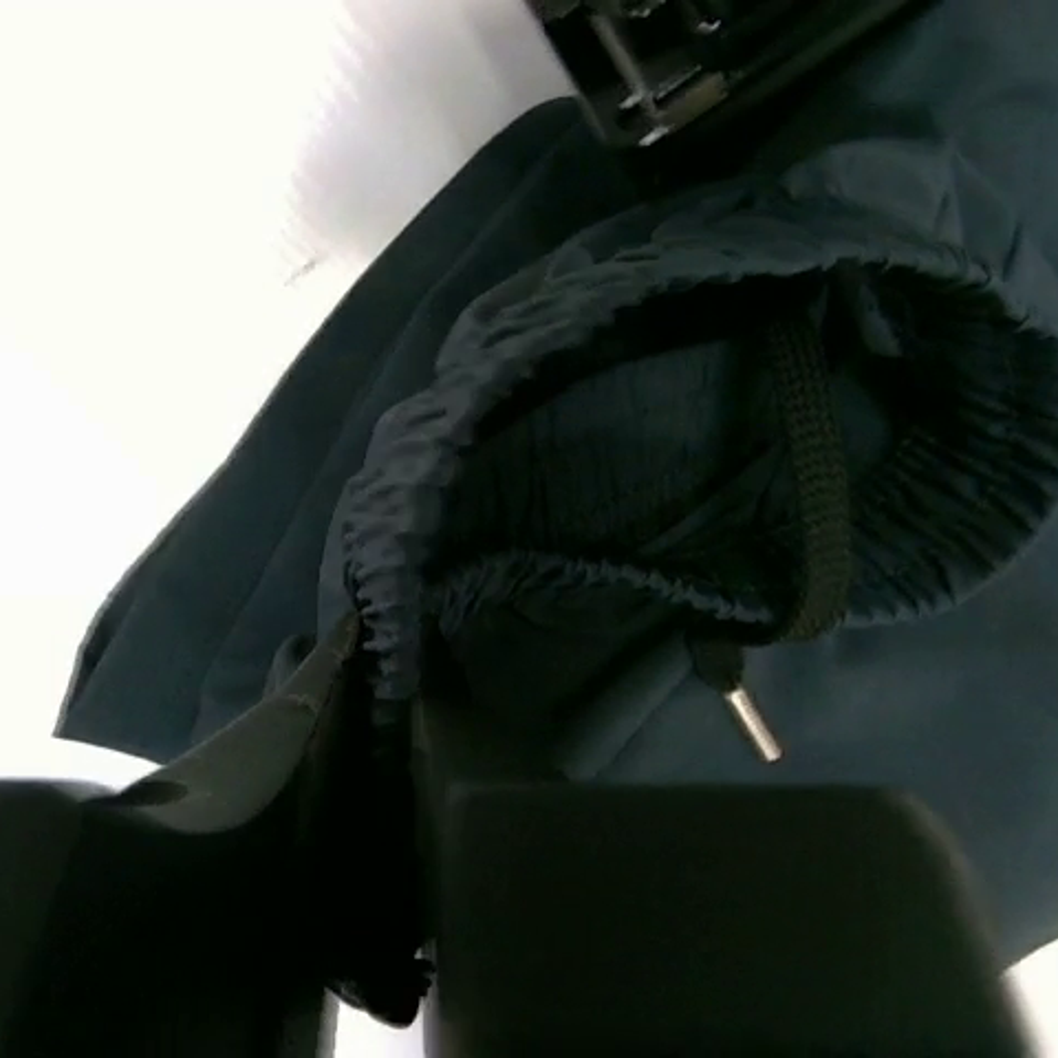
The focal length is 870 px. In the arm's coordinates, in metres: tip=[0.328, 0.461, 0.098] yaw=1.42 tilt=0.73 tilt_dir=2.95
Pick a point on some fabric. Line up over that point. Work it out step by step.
Fabric: pixel (519, 452)
Going straight down, the gripper lands at: (391, 548)
Gap right in the picture ≈ 0.025 m
Gap up in the picture ≈ 0.029 m
Picture right, in the arm's axes = (cos(yaw), sin(yaw)) = (cos(1.42), sin(1.42)) = (0.150, 0.989)
Picture up, in the arm's axes = (-sin(yaw), cos(yaw)) = (-0.989, 0.150)
Move = gap right * picture right + gap up * picture up = 0.025 * (0.150, 0.989) + 0.029 * (-0.989, 0.150) = (-0.025, 0.029) m
New position = tip + move = (0.328, 0.461) + (-0.025, 0.029) = (0.303, 0.490) m
Length of the move = sqrt((-0.025)^2 + 0.029^2) = 0.038 m
Lined up before the move (within 0.02 m)? 0.038 >= 0.02, so no
